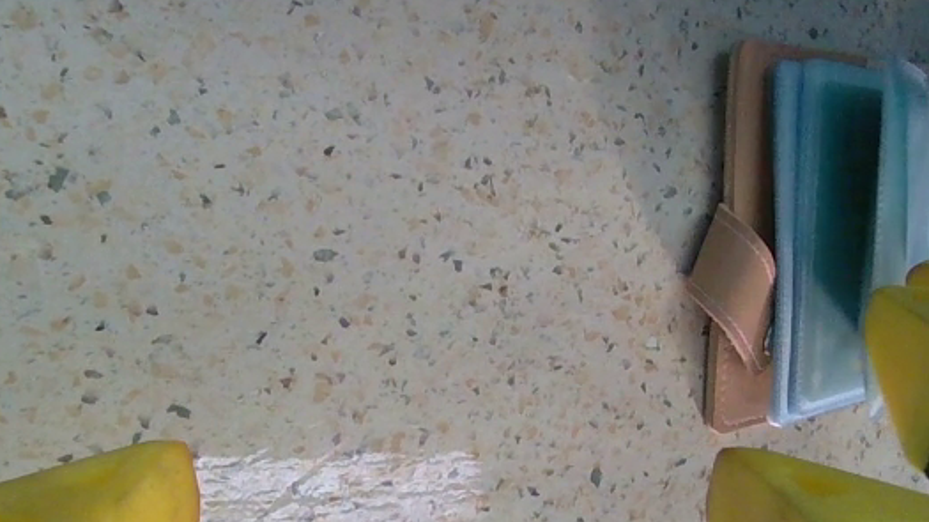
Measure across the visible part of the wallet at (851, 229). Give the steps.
Real span ≈ 9.5 cm
Endpoints: (826, 410), (874, 64)
Span in pixels = sqrt((874 - 826)^2 + (410 - 64)^2) = 349 px
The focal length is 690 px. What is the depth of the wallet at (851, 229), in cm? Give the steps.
Distance from the camera = focal length * real span / span in pixels = 690 * 9.5 / 349 = 18.8 cm
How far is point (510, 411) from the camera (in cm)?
15.6
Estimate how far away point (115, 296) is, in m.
0.12
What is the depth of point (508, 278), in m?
0.15
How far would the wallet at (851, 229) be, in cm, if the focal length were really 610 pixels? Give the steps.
Distance from the camera = focal length * real span / span in pixels = 610 * 9.5 / 349 = 16.6 cm
